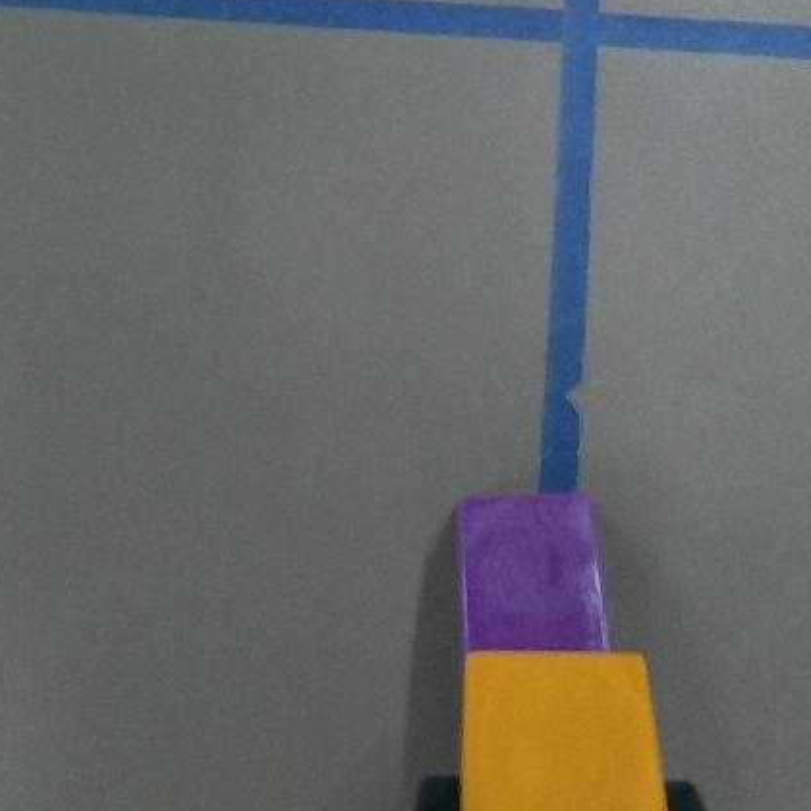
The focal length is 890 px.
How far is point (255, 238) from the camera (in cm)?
23.4
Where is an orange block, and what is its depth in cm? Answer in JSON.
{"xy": [559, 734], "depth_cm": 14.9}
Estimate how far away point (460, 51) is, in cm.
24.5
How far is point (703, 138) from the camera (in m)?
0.24
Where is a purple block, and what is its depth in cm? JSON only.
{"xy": [535, 572], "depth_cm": 19.5}
